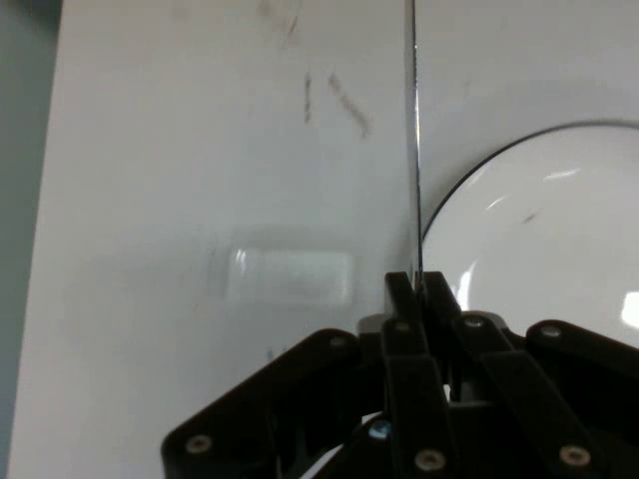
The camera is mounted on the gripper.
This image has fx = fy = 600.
[request] Need depth of the rest block near (290,274) from the camera. [centimetres] No need to be exact.
[reply] The range from the camera to the rest block near (290,274) is 36 centimeters.
[request] Compute the depth of the plate near (539,229) in camera coordinates. [centimetres] No need to be exact.
[reply] In this image, the depth of the plate near (539,229) is roughly 33 centimeters.
[request] Measure the straight-line distance from the rest block near (290,274) to the knife near (411,131). [centimetres] No need to be exact.
[reply] The actual distance between the rest block near (290,274) and the knife near (411,131) is close to 11 centimeters.
[request] camera to the spot at (128,122) longer than camera to the spot at (222,401)? (yes/no)
[reply] yes
[request] Depth-wise, the spot at (376,17) or the spot at (608,149): which comes first?
[reply] Comparing how far the spot at (376,17) and the spot at (608,149) are from the camera, the nearer is the spot at (608,149).
